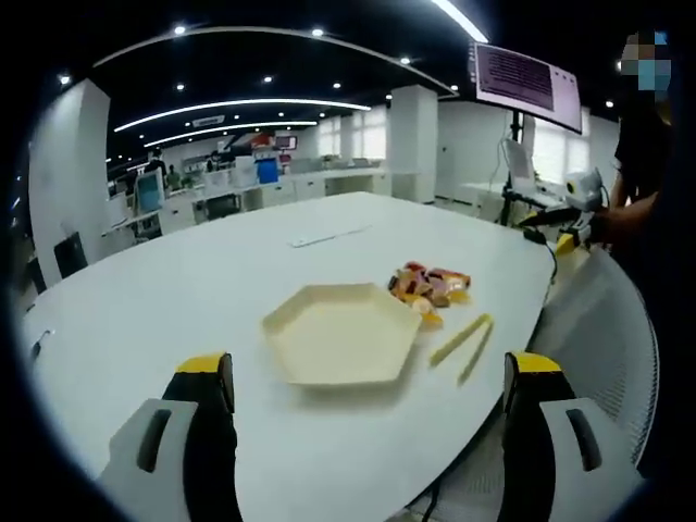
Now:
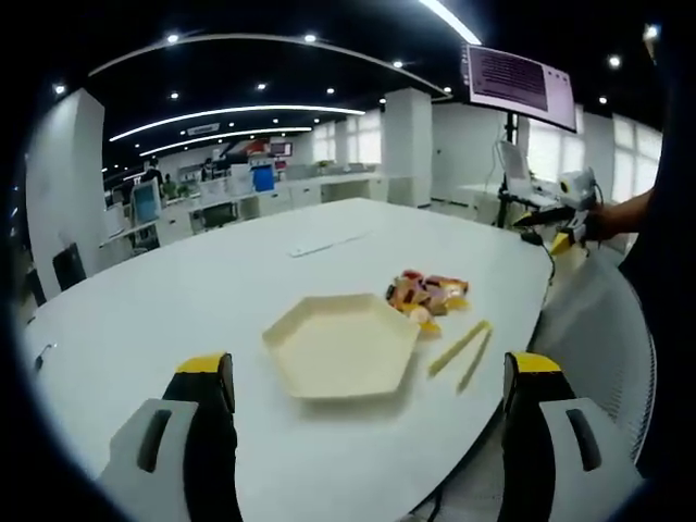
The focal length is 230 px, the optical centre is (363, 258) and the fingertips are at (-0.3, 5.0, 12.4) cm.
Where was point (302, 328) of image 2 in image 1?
[302, 316]
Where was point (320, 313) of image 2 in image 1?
[320, 302]
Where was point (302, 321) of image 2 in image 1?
[303, 309]
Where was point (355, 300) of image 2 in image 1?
[356, 290]
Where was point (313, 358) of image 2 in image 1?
[313, 345]
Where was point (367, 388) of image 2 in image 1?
[366, 377]
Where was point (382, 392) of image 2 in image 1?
[381, 380]
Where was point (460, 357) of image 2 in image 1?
[462, 348]
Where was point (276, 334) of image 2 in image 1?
[276, 321]
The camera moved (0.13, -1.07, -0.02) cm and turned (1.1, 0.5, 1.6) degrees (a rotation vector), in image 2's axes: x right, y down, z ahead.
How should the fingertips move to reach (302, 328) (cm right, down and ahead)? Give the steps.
In image 1: (302, 316)
Lens distortion: small
Without the rotation = (302, 316) rotated by (-1.1, -0.5, -1.6) degrees = (301, 323)
Disparity in y = 323 − 328 = -5 px, too small to triangulate
Estimated depth ≈ 34.3 cm
Right of the camera ≈ -9.7 cm
Down from the camera ≈ 11.2 cm
Offset = (right, down, depth) − fingertips = (-9.7, 11.2, 34.3) − (-0.3, 5.0, 12.4) = (-9.4, 6.2, 21.9) cm
Between the fingers? no
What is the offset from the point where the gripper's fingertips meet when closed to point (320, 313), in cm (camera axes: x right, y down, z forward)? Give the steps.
In image 1: (320, 302)
Lens distortion: small
Without the rotation = (320, 302) rotated by (-1.1, -0.5, -1.6) degrees = (319, 308)
Disparity in y = 308 − 313 = -5 px, too small to triangulate
Estimated depth ≈ 37.7 cm
Right of the camera ≈ -7.4 cm
Down from the camera ≈ 9.4 cm
Offset = (right, down, depth) − fingertips = (-7.4, 9.4, 37.7) − (-0.3, 5.0, 12.4) = (-7.1, 4.4, 25.3) cm
Between the fingers? no
